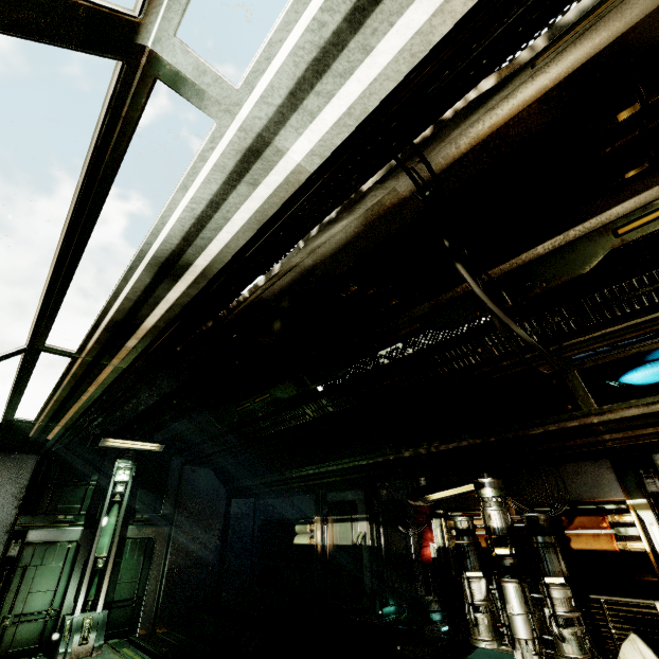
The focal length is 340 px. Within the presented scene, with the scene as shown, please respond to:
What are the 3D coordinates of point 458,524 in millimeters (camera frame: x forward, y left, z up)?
(5291, -1998, -3030)

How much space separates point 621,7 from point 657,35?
605mm

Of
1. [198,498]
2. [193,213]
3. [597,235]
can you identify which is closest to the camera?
[193,213]

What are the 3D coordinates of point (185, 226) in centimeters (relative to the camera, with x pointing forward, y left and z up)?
(226, 96, 69)

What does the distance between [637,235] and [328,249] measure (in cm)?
290

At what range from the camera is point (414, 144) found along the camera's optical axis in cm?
211

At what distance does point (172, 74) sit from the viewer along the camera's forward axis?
59.1 inches

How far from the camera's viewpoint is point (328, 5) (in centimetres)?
131

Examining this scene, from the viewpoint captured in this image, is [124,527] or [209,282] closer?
[209,282]

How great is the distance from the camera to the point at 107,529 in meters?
8.67

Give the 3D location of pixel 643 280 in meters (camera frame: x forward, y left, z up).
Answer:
(3.31, -3.08, 0.49)

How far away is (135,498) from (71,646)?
10.2ft

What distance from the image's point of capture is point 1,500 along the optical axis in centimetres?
795

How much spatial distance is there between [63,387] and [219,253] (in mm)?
3893

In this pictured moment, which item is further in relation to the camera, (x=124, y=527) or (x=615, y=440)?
(x=124, y=527)

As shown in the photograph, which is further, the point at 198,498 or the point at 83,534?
the point at 198,498

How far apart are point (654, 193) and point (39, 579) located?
1277 cm

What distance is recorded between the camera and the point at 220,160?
186 centimetres

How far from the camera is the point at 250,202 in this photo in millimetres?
2114

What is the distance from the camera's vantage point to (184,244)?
94.9 inches

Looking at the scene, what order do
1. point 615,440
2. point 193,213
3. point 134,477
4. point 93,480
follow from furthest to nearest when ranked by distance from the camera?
point 134,477 → point 93,480 → point 615,440 → point 193,213

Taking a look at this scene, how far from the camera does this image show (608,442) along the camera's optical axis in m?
4.72

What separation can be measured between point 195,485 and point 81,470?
3.18m
